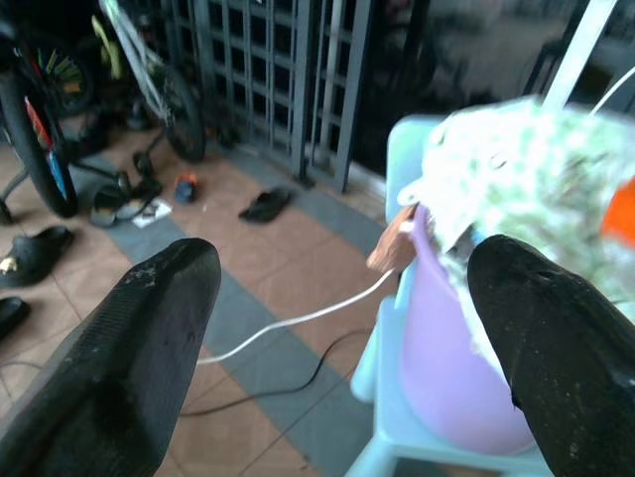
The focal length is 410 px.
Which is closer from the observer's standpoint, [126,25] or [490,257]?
[490,257]

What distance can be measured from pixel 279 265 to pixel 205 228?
297mm

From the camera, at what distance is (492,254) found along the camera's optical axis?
0.096 meters

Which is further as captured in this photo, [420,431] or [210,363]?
[210,363]

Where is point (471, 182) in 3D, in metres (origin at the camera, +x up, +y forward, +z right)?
(0.054, 0.399, 0.146)

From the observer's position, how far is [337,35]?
4.144 ft

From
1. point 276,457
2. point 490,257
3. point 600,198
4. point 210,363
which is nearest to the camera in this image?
point 490,257

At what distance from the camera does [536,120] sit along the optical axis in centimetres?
39.1

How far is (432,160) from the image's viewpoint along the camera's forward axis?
478mm

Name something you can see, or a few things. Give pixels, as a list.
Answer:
- lilac basin (437, 369)

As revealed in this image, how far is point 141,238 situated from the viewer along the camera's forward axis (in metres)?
1.283

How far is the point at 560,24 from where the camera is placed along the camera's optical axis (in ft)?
3.294

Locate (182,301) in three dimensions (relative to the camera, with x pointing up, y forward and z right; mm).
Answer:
(-12, 76, -27)

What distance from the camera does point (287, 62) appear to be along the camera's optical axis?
1.393 metres

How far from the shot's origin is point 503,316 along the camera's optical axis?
0.086 meters

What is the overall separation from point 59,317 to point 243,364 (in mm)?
507

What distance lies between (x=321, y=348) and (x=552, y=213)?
2.575 feet

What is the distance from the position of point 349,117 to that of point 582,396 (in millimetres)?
1332
